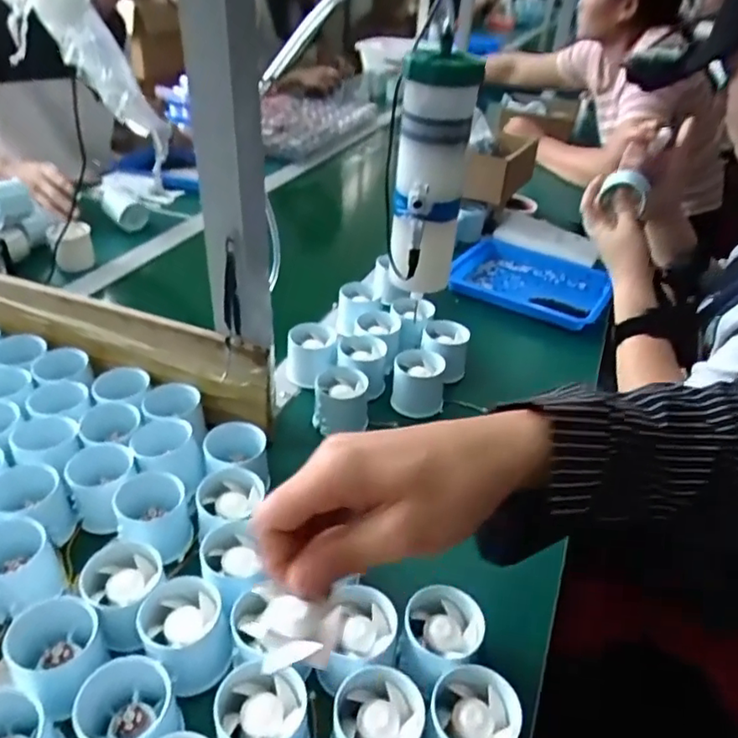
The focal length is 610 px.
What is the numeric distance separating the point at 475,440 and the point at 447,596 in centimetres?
16.0

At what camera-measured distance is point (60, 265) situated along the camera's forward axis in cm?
88.3

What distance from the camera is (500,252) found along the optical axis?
977 mm

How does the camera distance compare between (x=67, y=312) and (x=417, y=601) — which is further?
(x=67, y=312)

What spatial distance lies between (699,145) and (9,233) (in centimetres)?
130.3

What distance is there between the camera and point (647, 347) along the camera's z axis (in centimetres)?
68.4

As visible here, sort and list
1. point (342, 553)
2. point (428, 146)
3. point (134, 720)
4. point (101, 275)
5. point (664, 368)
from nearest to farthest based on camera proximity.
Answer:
point (342, 553) < point (134, 720) < point (428, 146) < point (664, 368) < point (101, 275)

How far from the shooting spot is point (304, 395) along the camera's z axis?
2.185ft

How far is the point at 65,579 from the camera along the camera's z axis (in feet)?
1.52

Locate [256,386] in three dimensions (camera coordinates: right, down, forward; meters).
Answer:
(-0.103, 0.016, 0.554)

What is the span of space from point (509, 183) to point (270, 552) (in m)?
0.88

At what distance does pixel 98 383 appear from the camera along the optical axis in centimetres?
58.9

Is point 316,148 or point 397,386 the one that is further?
point 316,148

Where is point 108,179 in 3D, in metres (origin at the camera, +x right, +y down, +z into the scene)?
(-0.491, -0.359, 1.151)

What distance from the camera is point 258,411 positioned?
0.57 metres

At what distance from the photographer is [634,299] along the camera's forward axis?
0.70 m

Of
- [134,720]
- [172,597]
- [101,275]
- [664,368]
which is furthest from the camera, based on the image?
[101,275]

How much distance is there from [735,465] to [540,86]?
1.75 metres

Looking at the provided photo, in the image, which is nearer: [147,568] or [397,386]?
[147,568]

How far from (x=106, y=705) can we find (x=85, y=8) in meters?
0.52

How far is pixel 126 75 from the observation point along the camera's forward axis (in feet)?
1.84

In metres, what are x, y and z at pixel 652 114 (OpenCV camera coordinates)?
(0.636, -0.570, 1.366)

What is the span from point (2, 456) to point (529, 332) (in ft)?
2.08
